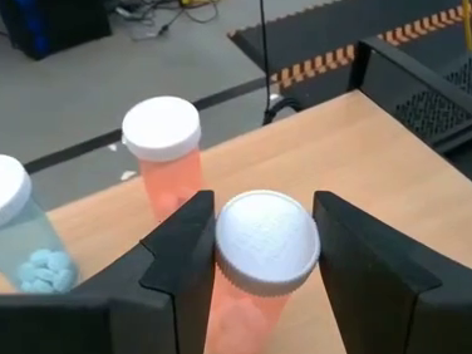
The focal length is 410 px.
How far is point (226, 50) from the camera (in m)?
2.038
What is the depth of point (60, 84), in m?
1.931
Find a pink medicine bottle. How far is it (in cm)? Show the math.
Position in the image: (161, 126)
Opposite edges: (139, 166), (199, 142)
Span in the image = √((199 - 139)² + (166 - 142)²) = 65 px
Actual span ≈ 2.2 cm
Distance = focal length × actual span / span in the image = 410 × 2.2 / 65 = 13.9 cm
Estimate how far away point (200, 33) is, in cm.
216.8
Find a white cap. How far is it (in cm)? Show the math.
Position in the image: (266, 232)
Opposite edges: (268, 191), (268, 295)
Span in the image = 295 - 191 = 104 px
Actual span ≈ 2.5 cm
Distance = focal length × actual span / span in the image = 410 × 2.5 / 104 = 9.9 cm
